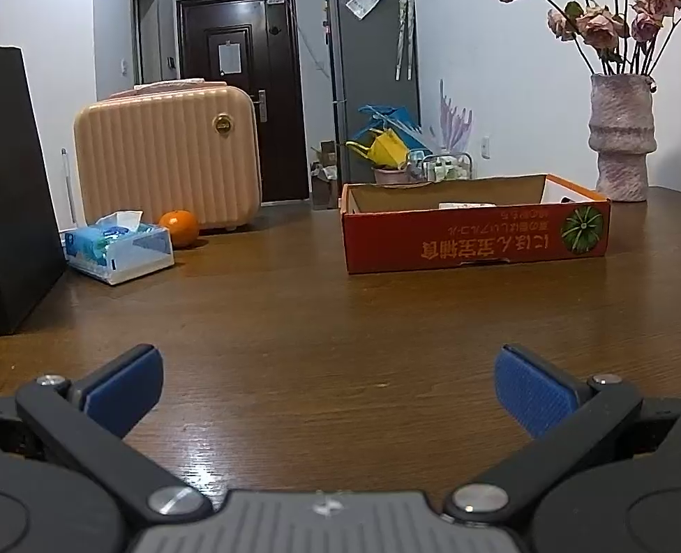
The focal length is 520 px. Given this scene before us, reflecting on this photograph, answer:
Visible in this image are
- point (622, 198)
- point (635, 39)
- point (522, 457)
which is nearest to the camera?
point (522, 457)

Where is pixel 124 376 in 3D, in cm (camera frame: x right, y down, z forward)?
(-5.0, 2.4, 11.3)

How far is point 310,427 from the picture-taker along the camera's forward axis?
1.058 ft

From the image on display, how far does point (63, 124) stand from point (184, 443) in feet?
9.872

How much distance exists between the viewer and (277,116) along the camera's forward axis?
4.972 m

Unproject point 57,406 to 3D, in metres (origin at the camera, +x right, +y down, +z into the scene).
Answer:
(-0.049, 0.024, 0.080)

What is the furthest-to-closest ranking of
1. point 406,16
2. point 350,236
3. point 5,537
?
point 406,16
point 350,236
point 5,537

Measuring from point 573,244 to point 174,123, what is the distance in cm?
61.5

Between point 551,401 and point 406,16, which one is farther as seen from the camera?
point 406,16

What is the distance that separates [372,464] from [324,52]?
199.62 inches

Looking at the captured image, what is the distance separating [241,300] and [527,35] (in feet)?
5.194

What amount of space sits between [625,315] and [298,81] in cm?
490.4

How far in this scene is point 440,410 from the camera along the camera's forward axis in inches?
13.03

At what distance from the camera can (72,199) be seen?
283.7cm

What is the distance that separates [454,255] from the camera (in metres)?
0.595

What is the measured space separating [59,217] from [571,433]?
331.3 cm

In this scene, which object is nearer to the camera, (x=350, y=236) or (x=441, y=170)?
(x=350, y=236)

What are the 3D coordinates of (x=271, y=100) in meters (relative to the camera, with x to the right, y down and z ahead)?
(-0.679, -1.726, 4.914)

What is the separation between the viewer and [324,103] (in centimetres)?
495.4

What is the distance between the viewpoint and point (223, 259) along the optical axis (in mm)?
699

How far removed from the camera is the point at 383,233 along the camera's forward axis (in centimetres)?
58.7

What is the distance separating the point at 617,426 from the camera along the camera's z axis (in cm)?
7.7

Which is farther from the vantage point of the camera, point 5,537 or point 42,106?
point 42,106
